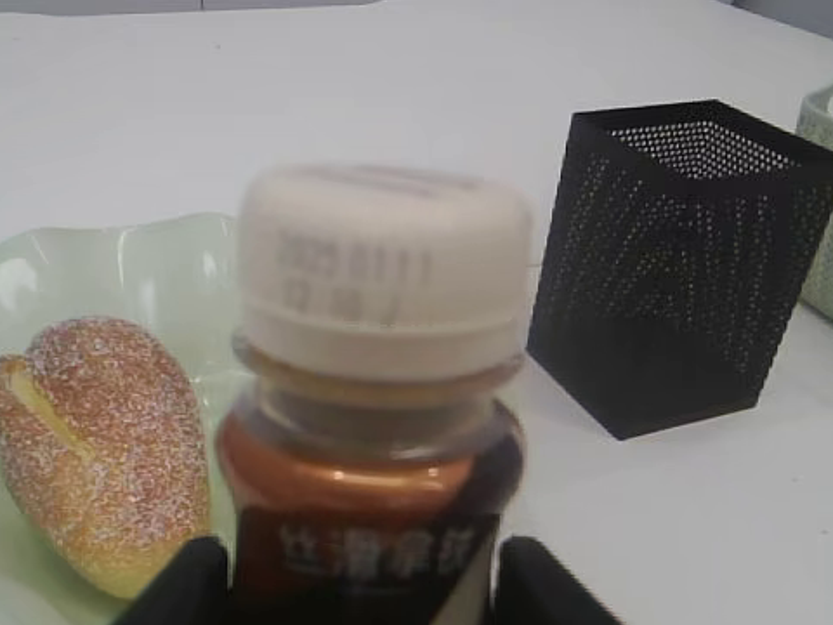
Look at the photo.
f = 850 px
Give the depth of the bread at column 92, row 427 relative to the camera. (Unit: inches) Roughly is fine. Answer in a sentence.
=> The distance from the camera to the bread at column 92, row 427 is 10 inches.
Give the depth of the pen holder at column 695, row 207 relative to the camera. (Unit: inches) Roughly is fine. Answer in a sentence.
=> The distance from the camera to the pen holder at column 695, row 207 is 11 inches.
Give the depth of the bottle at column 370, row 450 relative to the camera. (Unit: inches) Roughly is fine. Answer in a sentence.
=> The distance from the camera to the bottle at column 370, row 450 is 4 inches.
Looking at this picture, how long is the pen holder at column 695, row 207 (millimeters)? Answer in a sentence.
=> At its longest, the pen holder at column 695, row 207 measures roughly 138 millimeters.
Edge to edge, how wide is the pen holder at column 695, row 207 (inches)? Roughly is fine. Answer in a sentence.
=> The pen holder at column 695, row 207 measures 4 inches across.
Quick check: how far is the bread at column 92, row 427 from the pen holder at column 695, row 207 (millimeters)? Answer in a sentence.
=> As the crow flies, the bread at column 92, row 427 to the pen holder at column 695, row 207 is 204 millimeters.
